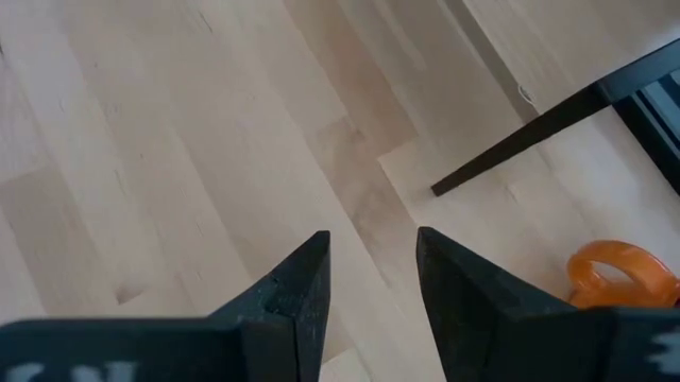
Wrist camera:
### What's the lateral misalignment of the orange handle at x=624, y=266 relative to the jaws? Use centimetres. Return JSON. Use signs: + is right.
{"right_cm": 19.2}

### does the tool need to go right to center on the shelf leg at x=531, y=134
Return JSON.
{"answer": true}

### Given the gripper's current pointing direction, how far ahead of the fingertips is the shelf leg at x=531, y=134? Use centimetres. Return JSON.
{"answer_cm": 7.6}

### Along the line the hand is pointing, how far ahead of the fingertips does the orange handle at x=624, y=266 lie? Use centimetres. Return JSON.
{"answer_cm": 11.4}

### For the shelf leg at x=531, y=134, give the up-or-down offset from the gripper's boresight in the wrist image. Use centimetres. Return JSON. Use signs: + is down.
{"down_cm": -2.2}

